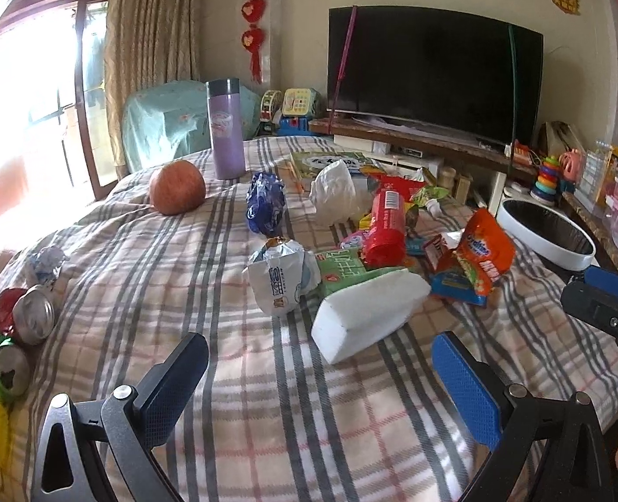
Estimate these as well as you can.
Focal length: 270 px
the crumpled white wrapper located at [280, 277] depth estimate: 22 cm.
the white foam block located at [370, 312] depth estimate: 18 cm.
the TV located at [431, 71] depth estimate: 112 cm.
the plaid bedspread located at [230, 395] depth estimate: 17 cm.
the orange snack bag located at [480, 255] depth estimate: 22 cm.
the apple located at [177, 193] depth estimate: 39 cm.
